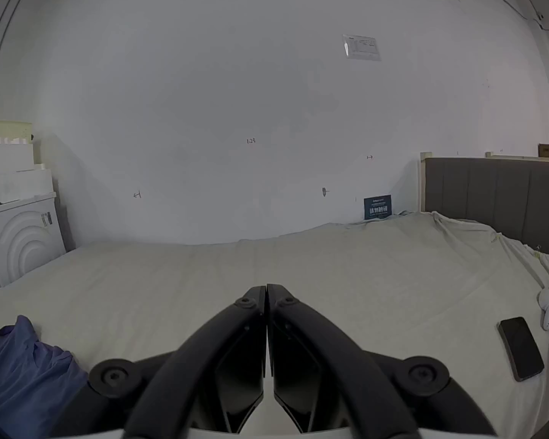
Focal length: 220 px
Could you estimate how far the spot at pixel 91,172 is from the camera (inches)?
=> Approximately 37.1 in.
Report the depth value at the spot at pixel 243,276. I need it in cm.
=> The depth is 65.9 cm.
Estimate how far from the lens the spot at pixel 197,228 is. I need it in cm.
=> About 106.3 cm.
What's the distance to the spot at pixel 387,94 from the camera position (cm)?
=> Depth: 96.2 cm.
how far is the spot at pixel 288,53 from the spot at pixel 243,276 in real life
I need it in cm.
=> approx 105.1 cm
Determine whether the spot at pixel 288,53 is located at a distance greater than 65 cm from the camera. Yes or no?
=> yes
